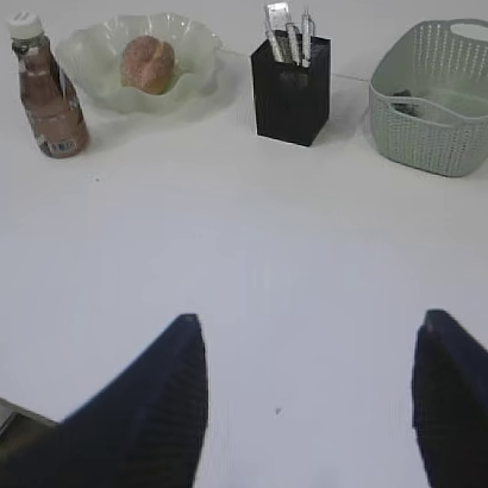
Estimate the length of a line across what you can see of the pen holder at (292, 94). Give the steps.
True size ≈ 9.2 cm
Opposite edges: (254, 91), (329, 91)
Apparent size = 329 - 254 = 75 px
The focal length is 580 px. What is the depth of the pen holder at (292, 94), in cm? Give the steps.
Distance from the camera = focal length * true size / apparent size = 580 * 9.2 / 75 = 71.1 cm
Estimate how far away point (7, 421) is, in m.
1.169
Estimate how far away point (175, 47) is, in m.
0.853
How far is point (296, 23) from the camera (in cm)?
94.7
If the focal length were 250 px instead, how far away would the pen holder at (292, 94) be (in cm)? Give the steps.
Distance from the camera = focal length * true size / apparent size = 250 * 9.2 / 75 = 30.7 cm
